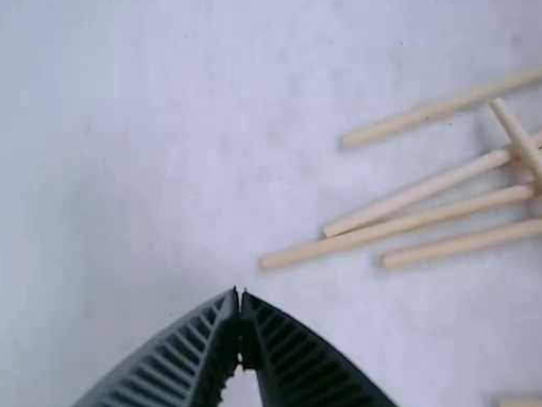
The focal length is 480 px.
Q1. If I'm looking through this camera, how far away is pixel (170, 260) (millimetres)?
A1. 188 mm.

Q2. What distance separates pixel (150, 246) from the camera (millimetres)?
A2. 192 mm.

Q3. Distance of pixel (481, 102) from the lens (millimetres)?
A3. 171 mm.

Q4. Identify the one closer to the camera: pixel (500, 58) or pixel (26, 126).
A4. Pixel (500, 58).

